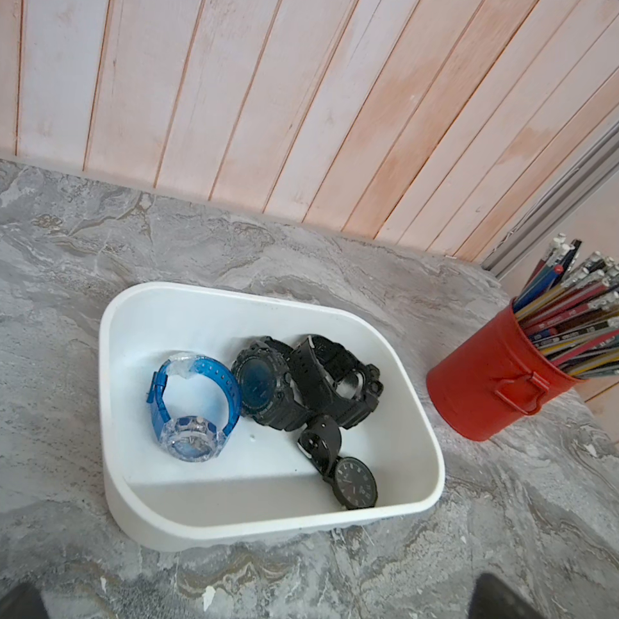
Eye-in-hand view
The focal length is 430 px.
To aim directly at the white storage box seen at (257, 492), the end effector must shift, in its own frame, down.
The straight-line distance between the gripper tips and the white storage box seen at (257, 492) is 21.4 centimetres.
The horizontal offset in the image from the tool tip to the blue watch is 4.3 centimetres left.
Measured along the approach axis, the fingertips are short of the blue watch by 15.8 centimetres.
